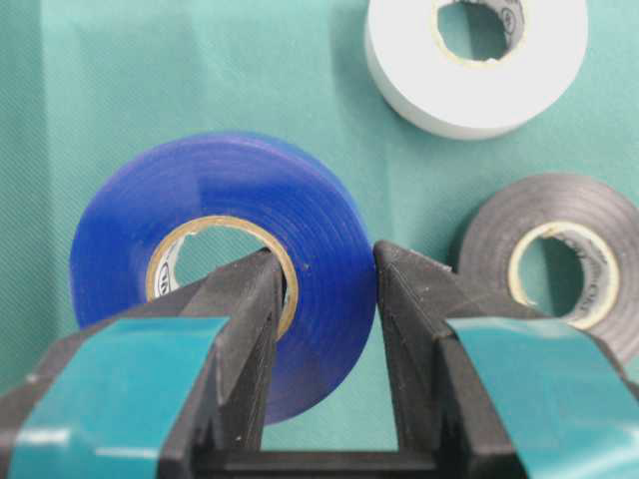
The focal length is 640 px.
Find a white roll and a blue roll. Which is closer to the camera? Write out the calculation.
White roll: pixel (455, 97), depth ≈ 21.4 cm
Blue roll: pixel (214, 175), depth ≈ 13.1 cm
Compare the depths: 13.1 < 21.4
Closer: blue roll
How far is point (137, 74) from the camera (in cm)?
22.9
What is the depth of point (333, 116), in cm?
23.1
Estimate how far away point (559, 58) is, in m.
0.216
